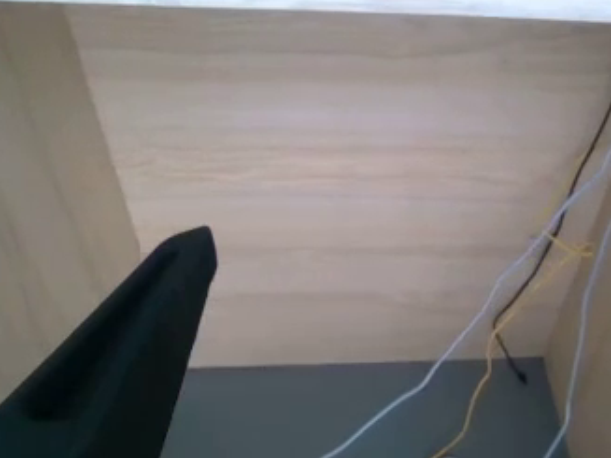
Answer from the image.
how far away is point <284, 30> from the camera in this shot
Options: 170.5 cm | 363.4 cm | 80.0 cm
80.0 cm
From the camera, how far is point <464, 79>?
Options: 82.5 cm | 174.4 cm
82.5 cm
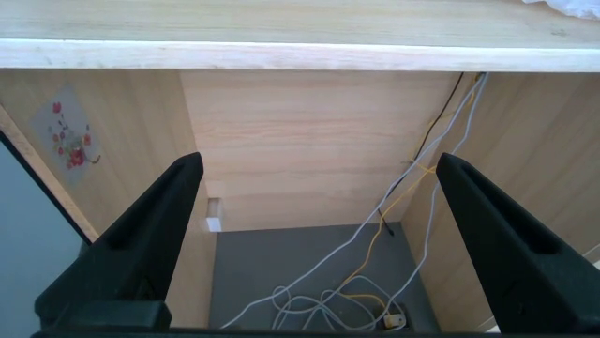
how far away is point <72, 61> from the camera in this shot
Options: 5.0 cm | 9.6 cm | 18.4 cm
18.4 cm
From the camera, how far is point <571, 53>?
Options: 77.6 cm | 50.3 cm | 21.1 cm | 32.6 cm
21.1 cm
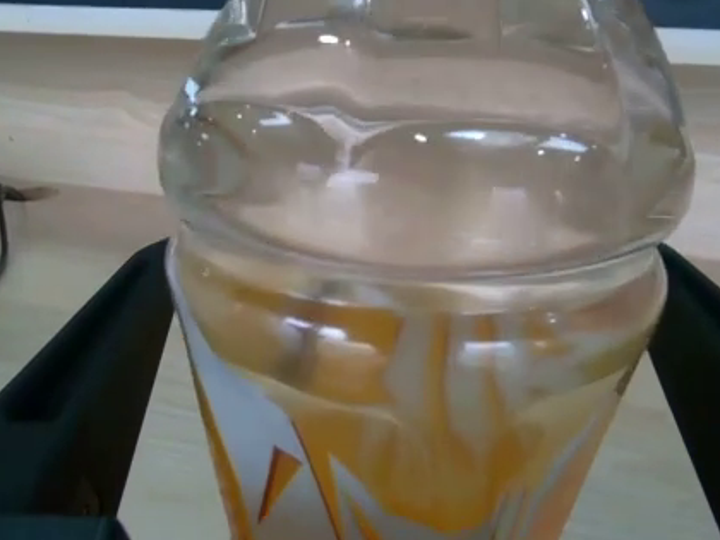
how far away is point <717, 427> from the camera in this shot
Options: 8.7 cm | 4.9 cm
8.7 cm
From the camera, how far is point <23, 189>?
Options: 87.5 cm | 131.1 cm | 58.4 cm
58.4 cm
